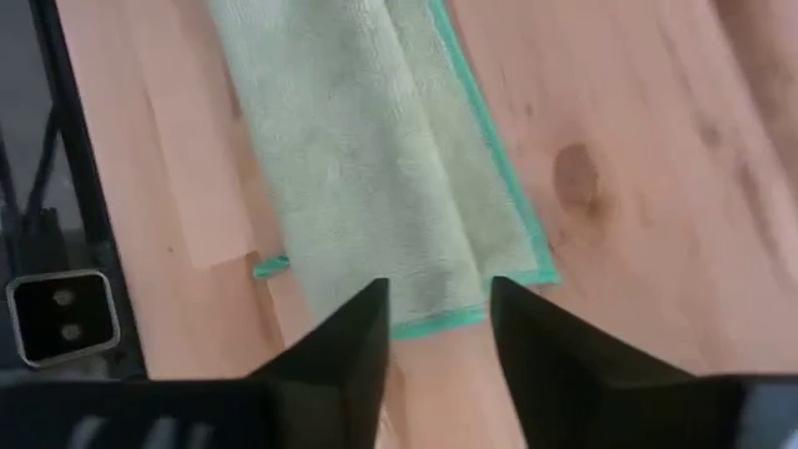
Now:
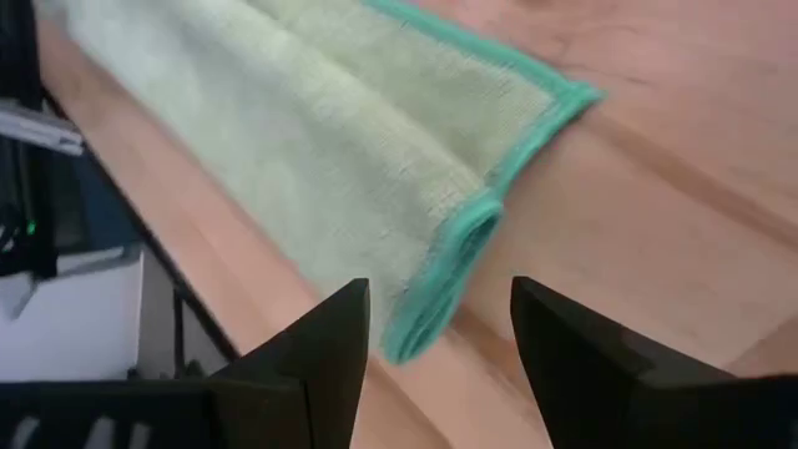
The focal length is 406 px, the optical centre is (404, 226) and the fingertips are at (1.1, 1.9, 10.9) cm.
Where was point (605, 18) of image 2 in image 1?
[589, 247]
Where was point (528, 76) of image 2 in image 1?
[533, 241]
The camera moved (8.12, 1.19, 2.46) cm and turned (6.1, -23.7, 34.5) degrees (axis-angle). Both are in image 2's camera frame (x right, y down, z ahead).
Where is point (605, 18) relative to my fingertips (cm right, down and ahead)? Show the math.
Match in image 1: (589, 247)
Lens distortion: small
Corrected for the turn = (589, 247) rotated by (-6.1, 23.7, -34.5) degrees = (827, 95)
Disparity in x = 827 - 605 = 222 px
Pixels from centre = 827 - 404 = 423 px
Depth = (focal length · move right - pixels from centre · move ahead) / disparity = (406 · 8.12 - 423 · 2.46) / 222 = (3296.72 - 1040.58) / 222 = 2256.14 / 222 = 10.2 cm
Right of the camera = (x - centre x) · depth / focal length = (605 - 404) · 10.2 / 406 = 5.0 cm
Down from the camera = (y - centre y) · depth / focal length = (18 - 226) · 10.2 / 406 = -5.2 cm
From the fingertips = (right, down, depth) - fingertips = (5.0, -5.2, 10.2) - (1.1, 1.9, 10.9) = (3.9, -7.1, -0.7) cm
Would the fingertips close on that exact spot? no
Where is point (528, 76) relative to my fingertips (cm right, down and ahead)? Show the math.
Match in image 1: (533, 241)
Lens distortion: small
Corrected for the turn = (533, 241) rotated by (-6.1, 23.7, -34.5) degrees = (743, 138)
Disparity in x = 743 - 528 = 215 px
Pixels from centre = 743 - 404 = 339 px
Depth = (focal length · move right - pixels from centre · move ahead) / disparity = (406 · 8.12 - 339 · 2.46) / 215 = (3296.72 - 833.94) / 215 = 2462.78 / 215 = 11.5 cm
Right of the camera = (x - centre x) · depth / focal length = (528 - 404) · 11.5 / 406 = 3.5 cm
Down from the camera = (y - centre y) · depth / focal length = (76 - 226) · 11.5 / 406 = -4.2 cm
From the fingertips = (right, down, depth) - fingertips = (3.5, -4.2, 11.5) - (1.1, 1.9, 10.9) = (2.4, -6.1, 0.6) cm
Would the fingertips close on that exact spot? no
